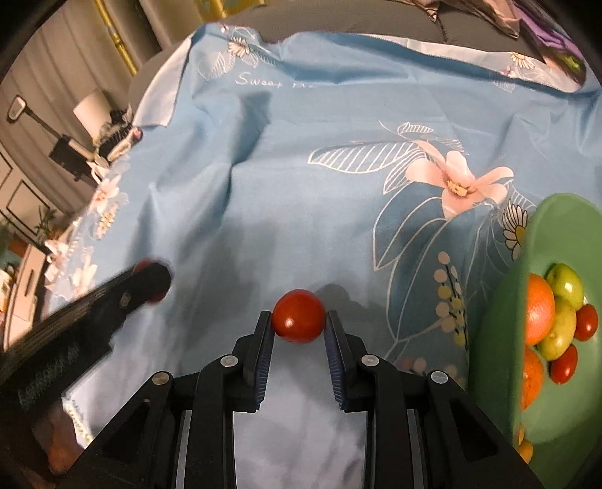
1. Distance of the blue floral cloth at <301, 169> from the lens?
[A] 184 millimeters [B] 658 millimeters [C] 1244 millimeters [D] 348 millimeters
A
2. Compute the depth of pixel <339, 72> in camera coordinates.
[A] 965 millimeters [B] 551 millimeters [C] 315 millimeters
C
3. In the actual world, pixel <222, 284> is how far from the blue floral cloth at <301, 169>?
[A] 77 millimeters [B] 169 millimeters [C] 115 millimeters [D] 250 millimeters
C
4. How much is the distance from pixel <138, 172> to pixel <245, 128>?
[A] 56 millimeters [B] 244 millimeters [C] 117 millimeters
B
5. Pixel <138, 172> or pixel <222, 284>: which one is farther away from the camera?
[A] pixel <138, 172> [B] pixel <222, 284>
A
